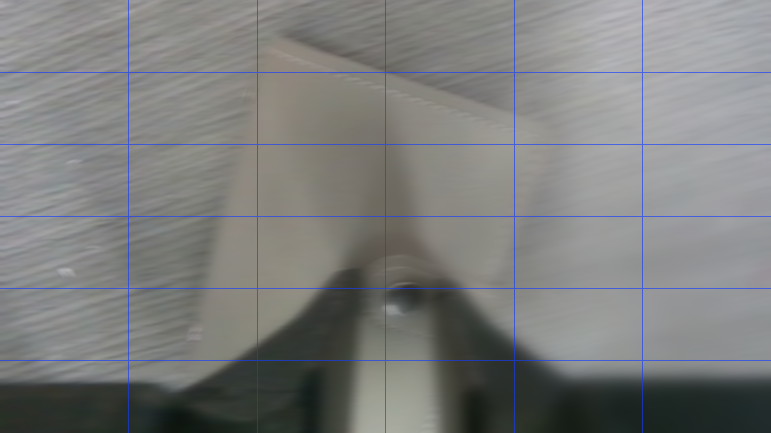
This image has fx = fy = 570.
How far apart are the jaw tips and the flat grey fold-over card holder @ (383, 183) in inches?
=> 1.1
